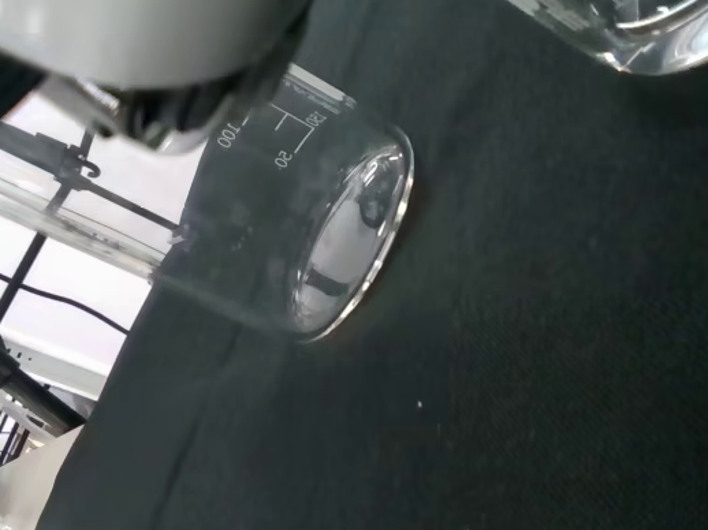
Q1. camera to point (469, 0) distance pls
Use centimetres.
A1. Close to 21.9 cm.

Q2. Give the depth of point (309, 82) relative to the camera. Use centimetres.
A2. 20.2 cm.

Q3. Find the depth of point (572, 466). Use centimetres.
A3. It's 10.5 cm away.

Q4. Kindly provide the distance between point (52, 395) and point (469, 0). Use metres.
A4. The distance is about 0.523 m.

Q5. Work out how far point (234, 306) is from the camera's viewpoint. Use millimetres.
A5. The camera is 200 mm from point (234, 306).

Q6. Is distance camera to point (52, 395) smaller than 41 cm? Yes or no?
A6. No.

